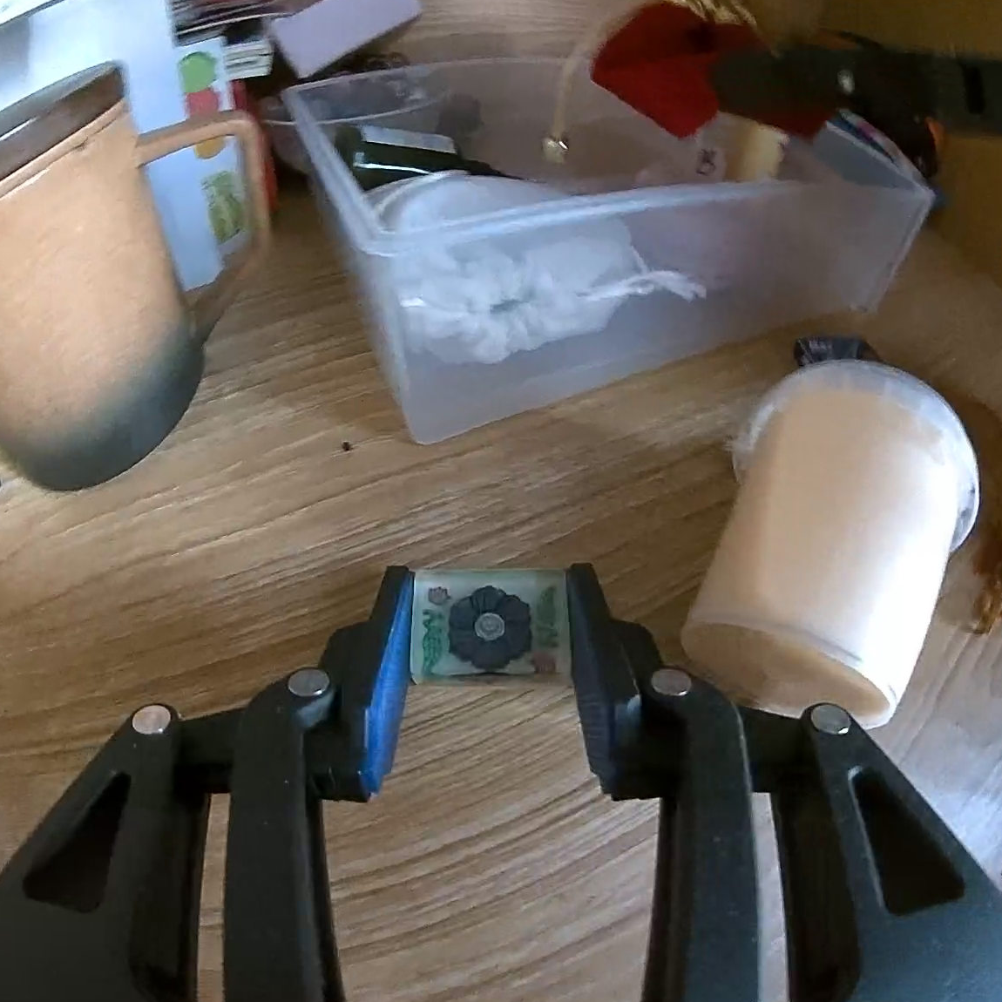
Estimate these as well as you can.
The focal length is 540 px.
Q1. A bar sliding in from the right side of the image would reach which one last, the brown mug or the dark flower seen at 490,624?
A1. the brown mug

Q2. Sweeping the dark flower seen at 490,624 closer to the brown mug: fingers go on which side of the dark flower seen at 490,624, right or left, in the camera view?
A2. right

